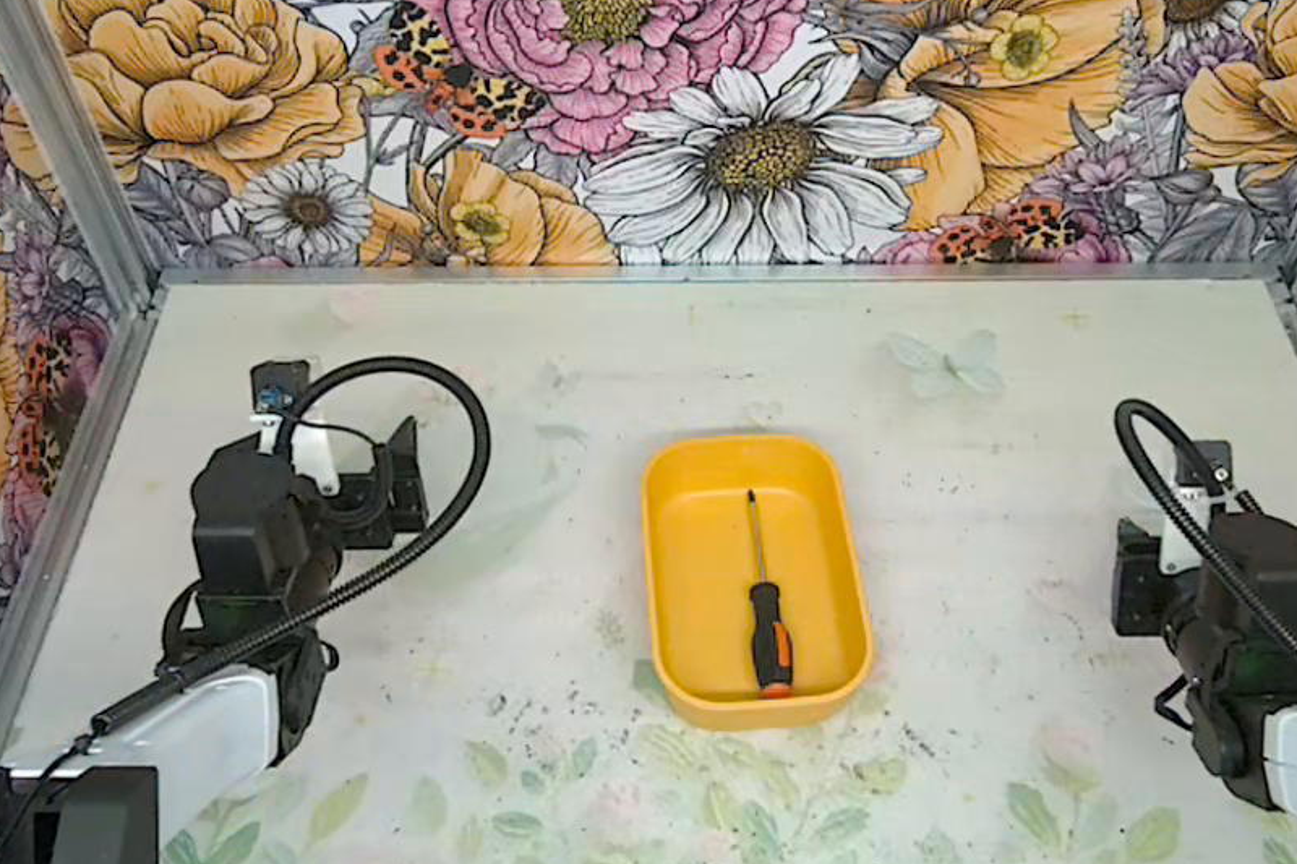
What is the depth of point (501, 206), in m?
1.220
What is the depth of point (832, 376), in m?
1.160
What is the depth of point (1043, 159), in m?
1.178
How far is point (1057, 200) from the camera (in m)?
1.218
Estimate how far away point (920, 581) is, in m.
1.004
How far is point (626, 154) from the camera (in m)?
1.172
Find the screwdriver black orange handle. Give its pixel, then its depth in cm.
(772, 663), 93.0 cm
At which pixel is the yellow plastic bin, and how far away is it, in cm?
(706, 551), 104.4 cm
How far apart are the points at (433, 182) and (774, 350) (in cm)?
36.9
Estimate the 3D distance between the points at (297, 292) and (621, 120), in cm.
38.4
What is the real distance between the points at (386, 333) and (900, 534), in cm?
52.7
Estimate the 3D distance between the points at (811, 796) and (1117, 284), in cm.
64.8
